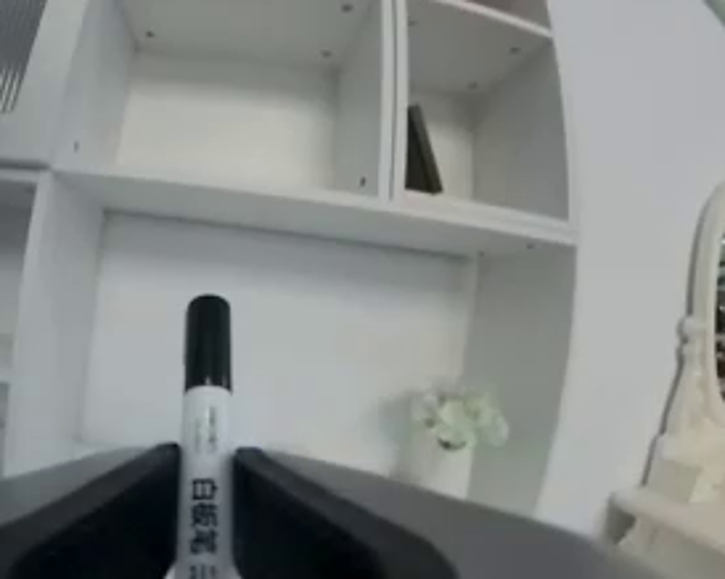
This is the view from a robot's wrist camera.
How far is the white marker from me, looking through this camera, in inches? 3.6
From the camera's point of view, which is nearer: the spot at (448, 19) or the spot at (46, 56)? spot at (46, 56)
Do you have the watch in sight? no
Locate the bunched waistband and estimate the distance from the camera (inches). not in frame
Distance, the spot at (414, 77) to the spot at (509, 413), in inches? 23.4
